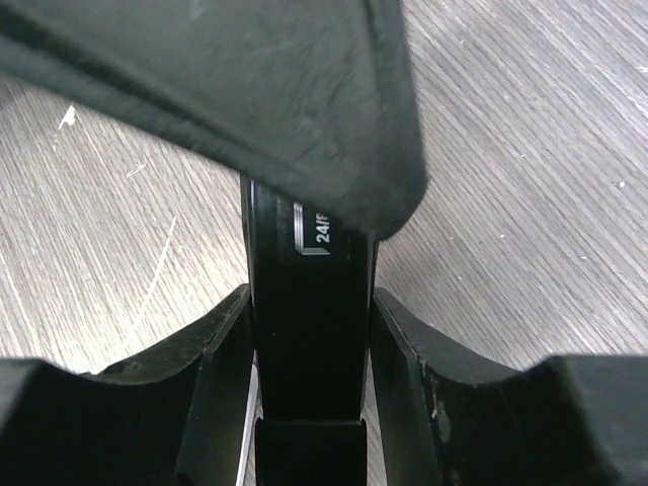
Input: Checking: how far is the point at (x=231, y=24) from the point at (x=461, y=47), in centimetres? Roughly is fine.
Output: 18 cm.
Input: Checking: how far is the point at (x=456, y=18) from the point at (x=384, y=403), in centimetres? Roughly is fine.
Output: 18 cm.
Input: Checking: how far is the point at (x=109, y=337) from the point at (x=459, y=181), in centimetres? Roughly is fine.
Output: 18 cm.
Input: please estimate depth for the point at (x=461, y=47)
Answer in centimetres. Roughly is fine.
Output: 19 cm.
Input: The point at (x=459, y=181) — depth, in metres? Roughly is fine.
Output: 0.18 m.
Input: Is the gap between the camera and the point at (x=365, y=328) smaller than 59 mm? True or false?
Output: False.
